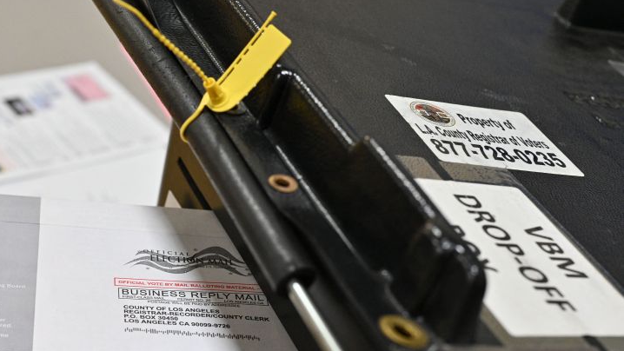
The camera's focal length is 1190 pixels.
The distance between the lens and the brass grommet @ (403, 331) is 65.5 centimetres.
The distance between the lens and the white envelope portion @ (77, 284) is 82.8 centimetres.
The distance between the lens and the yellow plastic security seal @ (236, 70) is 81.3 centimetres.
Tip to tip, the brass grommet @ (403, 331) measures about 2.9 centimetres.
